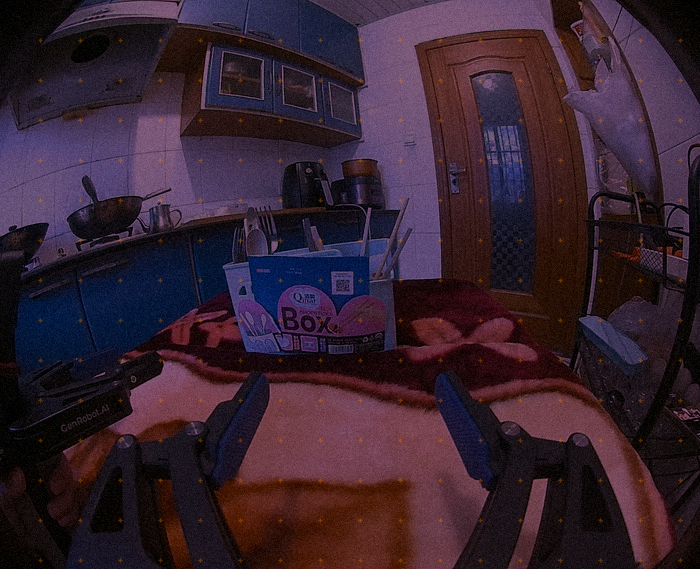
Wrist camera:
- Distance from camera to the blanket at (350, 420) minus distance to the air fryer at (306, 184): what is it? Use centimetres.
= -106.0
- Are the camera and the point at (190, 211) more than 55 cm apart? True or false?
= true
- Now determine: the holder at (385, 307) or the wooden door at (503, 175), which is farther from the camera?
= wooden door
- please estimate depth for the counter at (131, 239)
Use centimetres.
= 53.1
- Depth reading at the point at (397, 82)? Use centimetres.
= 126.2
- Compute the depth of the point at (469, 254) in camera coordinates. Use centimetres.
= 138.7
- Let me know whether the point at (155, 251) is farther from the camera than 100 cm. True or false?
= false
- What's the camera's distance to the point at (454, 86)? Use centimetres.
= 107.5
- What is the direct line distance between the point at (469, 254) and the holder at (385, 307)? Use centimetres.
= 131.4
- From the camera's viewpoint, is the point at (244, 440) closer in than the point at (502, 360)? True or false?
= true
